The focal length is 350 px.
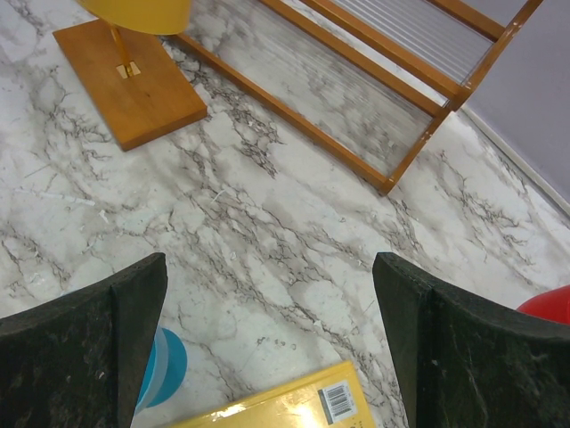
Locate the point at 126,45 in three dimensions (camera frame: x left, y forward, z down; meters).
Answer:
(0.224, 0.486, -0.239)

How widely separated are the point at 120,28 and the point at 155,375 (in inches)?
19.35

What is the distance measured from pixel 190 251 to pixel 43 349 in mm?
336

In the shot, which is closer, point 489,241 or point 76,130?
point 76,130

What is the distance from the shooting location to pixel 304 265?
416 mm

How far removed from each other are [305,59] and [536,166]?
1.302ft

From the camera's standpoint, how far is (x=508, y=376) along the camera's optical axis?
0.063 meters

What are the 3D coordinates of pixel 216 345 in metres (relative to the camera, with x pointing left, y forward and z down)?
(0.073, 0.365, 0.135)

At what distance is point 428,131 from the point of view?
463mm

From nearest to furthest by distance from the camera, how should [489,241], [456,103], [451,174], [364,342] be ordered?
[456,103]
[364,342]
[489,241]
[451,174]

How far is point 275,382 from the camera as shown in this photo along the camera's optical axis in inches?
14.13

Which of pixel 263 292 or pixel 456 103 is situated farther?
pixel 263 292

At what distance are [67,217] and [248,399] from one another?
0.282m

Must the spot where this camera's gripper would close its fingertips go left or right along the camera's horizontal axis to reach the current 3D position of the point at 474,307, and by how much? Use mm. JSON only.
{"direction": "right", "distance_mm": 53}

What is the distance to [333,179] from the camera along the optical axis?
471 millimetres

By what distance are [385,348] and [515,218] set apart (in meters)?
0.278

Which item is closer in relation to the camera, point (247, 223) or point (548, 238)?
point (247, 223)

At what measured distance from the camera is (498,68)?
51.8cm

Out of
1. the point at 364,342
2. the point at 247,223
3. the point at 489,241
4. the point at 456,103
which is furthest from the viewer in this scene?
the point at 489,241

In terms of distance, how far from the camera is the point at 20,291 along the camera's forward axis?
35.7cm

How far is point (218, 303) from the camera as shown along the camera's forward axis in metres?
0.383

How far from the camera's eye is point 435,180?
1.631 ft

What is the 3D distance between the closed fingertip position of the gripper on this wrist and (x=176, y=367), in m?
0.254

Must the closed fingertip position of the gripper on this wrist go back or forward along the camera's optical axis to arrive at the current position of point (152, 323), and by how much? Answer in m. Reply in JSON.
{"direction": "back", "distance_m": 0.019}

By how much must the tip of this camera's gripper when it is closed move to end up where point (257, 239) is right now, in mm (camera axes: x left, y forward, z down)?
(28, 271, 10)

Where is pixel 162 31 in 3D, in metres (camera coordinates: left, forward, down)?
(0.108, 0.302, -0.160)

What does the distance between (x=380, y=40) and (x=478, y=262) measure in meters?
0.301
